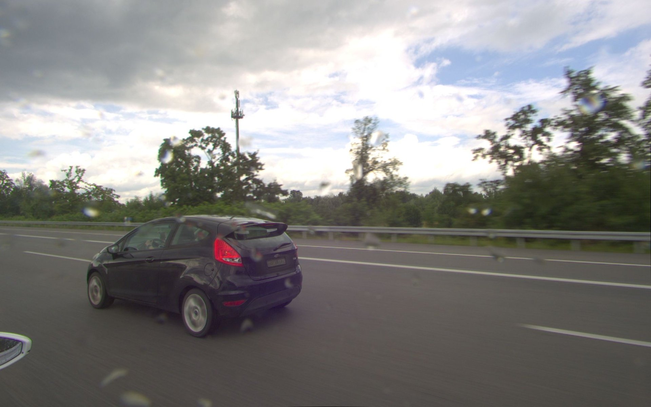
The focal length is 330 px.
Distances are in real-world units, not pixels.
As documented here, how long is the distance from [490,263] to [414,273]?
309 cm

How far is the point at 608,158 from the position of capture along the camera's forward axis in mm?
20452

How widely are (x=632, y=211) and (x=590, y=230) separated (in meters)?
1.83

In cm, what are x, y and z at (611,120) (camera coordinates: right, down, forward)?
(1836, -549, 2139)

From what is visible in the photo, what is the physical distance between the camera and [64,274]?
27.5 feet

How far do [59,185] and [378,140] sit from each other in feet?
182

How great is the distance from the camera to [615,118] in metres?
20.5

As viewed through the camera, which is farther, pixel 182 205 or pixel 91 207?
pixel 91 207

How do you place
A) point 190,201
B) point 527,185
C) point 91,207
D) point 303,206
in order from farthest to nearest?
point 91,207, point 190,201, point 303,206, point 527,185

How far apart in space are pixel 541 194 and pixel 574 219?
1.98 m

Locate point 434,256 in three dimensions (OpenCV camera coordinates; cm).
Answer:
(382, 157, 1169)

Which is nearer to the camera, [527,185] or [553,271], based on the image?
[553,271]

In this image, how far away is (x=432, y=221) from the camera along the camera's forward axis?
22.7 m

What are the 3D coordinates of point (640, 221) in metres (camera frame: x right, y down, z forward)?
(13.36, 0.49, 14.12)

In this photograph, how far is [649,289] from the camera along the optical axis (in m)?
6.57

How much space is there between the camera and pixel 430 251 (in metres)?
13.6

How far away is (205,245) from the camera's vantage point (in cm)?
477

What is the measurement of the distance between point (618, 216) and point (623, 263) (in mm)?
6542

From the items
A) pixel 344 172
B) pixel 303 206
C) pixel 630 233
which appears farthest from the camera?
pixel 344 172

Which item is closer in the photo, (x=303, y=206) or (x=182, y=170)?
(x=303, y=206)

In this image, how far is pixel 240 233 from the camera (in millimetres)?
4302

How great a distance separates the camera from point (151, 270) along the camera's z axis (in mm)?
4565

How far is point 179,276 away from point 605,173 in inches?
948
